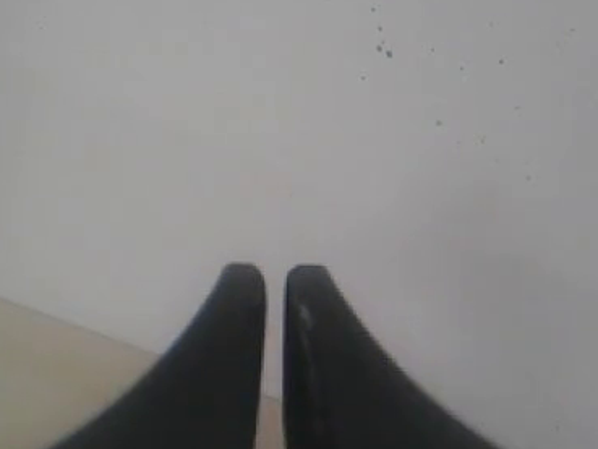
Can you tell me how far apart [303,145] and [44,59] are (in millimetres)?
209

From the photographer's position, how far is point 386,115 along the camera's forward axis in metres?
0.624

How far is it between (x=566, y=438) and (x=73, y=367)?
1.340 ft

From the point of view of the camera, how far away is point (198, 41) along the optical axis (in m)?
0.597

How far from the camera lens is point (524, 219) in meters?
0.648

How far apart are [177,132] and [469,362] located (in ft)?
1.001

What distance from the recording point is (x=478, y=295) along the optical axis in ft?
2.175

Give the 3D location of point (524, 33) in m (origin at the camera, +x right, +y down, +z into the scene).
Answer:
(0.174, -0.147, 0.606)

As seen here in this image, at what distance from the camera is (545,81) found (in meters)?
0.617

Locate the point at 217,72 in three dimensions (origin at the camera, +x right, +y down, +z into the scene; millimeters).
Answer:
(-62, -117, 604)

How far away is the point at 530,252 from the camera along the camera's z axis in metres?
0.656

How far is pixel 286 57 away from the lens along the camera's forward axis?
60.7cm

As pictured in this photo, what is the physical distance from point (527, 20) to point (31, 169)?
1.307 ft

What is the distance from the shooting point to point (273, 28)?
1.968 feet

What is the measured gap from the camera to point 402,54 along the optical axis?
0.611 metres

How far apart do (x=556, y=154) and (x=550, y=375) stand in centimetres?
18.6

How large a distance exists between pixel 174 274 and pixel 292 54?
7.83 inches

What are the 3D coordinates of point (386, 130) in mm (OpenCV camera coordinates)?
(69, -74, 626)
